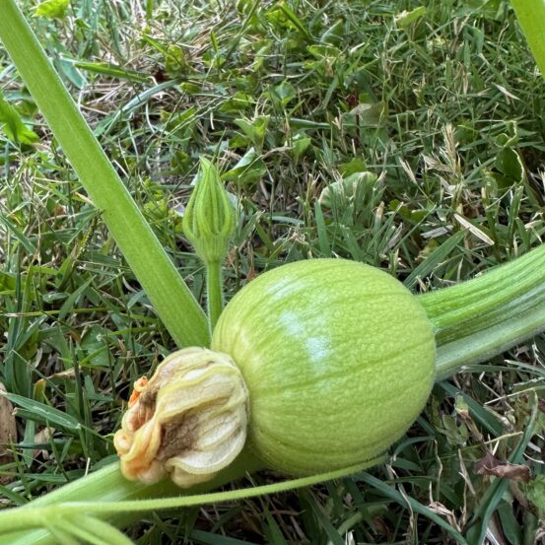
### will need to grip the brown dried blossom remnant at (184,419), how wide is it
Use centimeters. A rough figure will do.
5

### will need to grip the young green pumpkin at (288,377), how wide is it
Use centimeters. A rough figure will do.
7

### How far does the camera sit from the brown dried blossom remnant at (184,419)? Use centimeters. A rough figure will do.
36

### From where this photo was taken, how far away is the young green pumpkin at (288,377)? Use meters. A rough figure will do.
0.37

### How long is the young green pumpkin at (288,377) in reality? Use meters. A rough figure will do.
0.11

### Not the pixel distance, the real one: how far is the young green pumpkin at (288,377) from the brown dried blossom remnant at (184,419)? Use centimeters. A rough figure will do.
4

